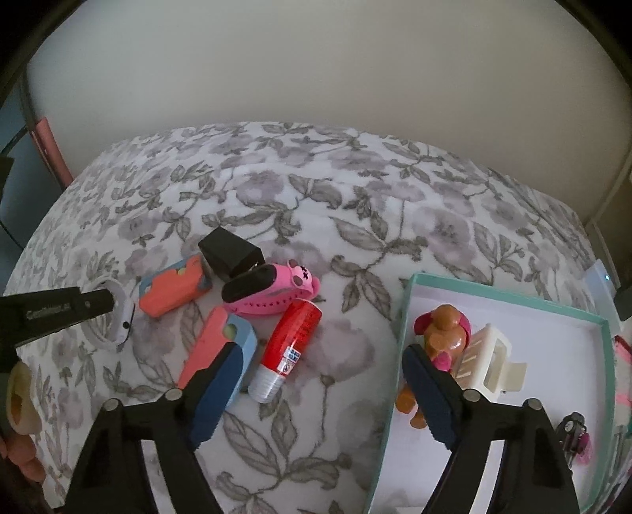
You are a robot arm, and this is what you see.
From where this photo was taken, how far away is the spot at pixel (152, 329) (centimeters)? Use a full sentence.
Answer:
From where the picture was taken, the spot at pixel (152, 329) is about 17.3 cm away.
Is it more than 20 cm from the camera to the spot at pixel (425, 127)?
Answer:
Yes
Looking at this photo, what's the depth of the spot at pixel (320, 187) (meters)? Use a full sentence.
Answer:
The spot at pixel (320, 187) has a depth from the camera of 0.239 m.
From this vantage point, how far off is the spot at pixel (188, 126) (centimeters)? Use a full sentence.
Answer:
From where the picture was taken, the spot at pixel (188, 126) is about 42.6 cm away.
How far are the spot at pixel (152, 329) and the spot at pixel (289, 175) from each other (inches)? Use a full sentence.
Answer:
The distance separating the spot at pixel (152, 329) and the spot at pixel (289, 175) is roughly 8.3 in.
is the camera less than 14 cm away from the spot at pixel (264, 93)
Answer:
No
